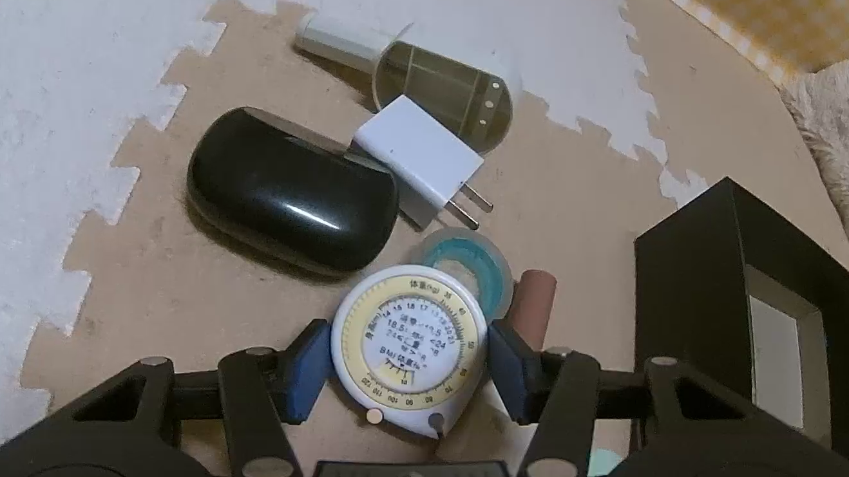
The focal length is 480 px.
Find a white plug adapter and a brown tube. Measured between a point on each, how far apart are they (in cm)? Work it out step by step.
White plug adapter: at (420, 161), depth: about 19.3 cm
Brown tube: at (533, 302), depth: about 19.1 cm
Offset across the image: about 7.4 cm
Depth offset = 19.3 - 19.1 = 0.2 cm
Straight-line distance = sqrt(offset across the image^2 + depth offset^2) = sqrt(7.4^2 + 0.2^2) = 7.4 cm
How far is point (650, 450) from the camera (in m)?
0.061
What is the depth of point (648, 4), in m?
0.429
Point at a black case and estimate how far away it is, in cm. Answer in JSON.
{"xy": [292, 199], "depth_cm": 16.2}
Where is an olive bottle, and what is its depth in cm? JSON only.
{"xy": [443, 87], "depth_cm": 20.0}
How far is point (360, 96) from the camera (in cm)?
22.9
